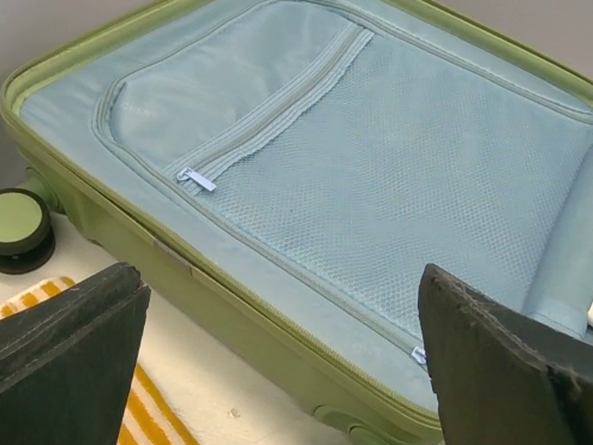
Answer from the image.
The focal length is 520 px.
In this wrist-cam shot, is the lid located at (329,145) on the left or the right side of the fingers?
right

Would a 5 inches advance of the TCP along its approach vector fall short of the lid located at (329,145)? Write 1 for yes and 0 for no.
1

